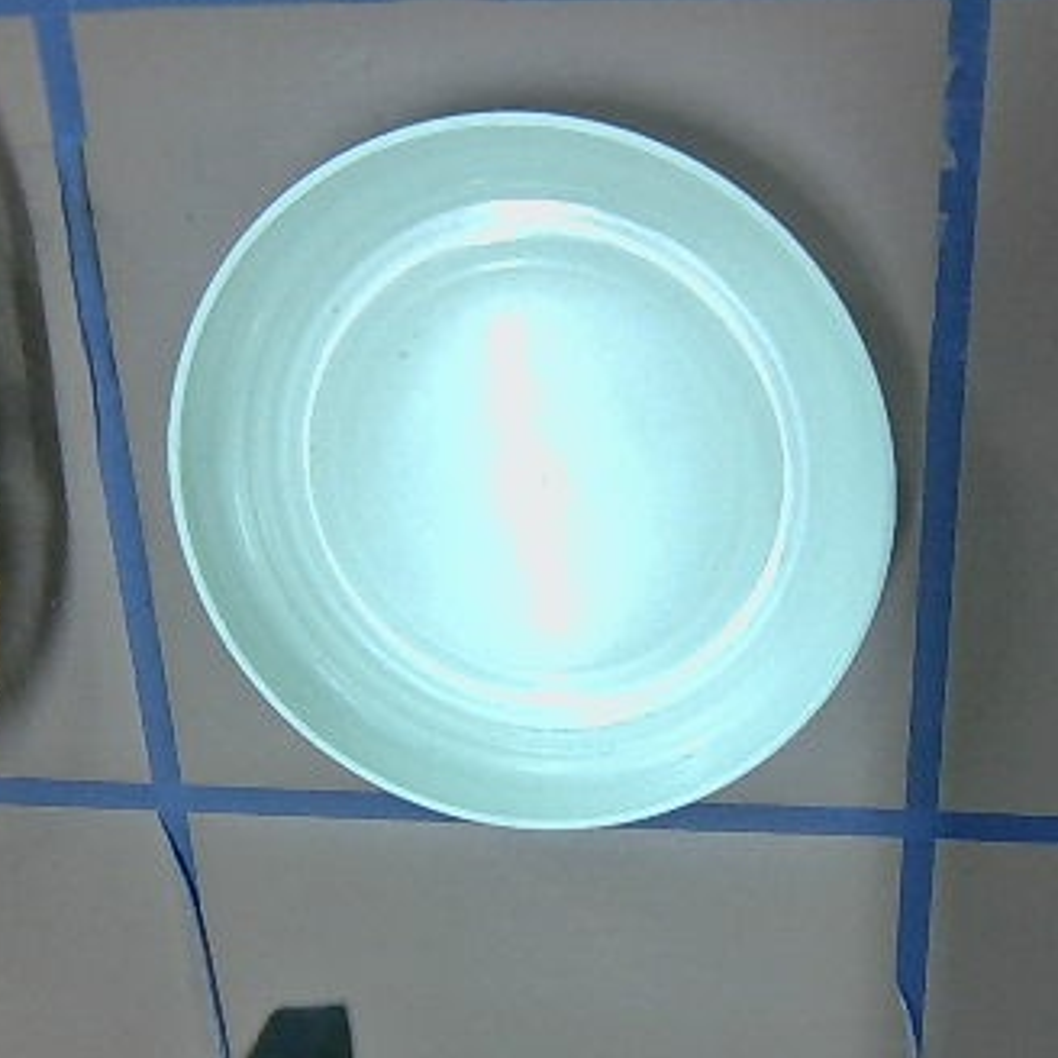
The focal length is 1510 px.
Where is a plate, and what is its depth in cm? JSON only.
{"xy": [530, 446], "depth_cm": 41.6}
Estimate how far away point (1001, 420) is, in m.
0.409
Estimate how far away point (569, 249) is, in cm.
39.2
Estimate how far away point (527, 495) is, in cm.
42.1
